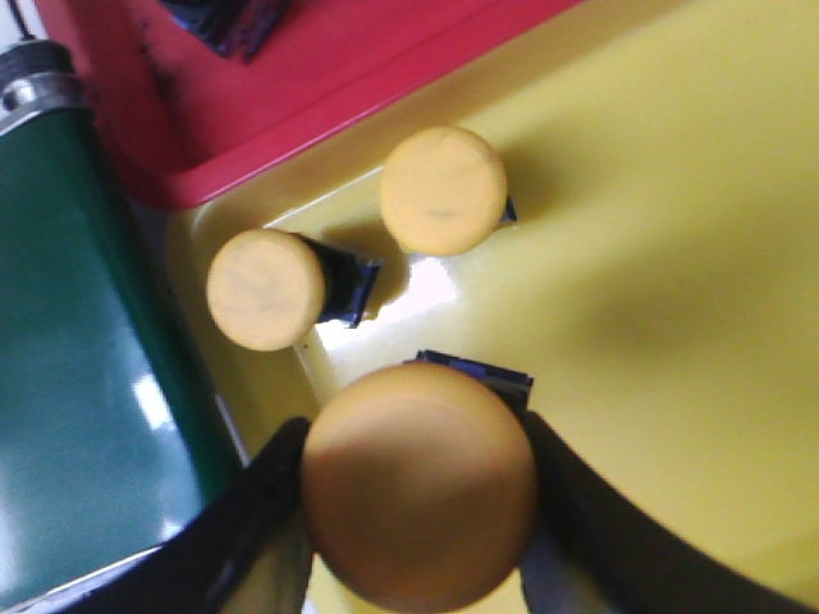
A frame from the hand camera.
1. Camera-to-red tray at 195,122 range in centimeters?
28.3 cm
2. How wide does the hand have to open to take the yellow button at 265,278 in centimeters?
4.0 cm
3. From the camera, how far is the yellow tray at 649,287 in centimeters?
24.7 cm
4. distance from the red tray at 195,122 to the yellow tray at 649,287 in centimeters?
20.8 cm
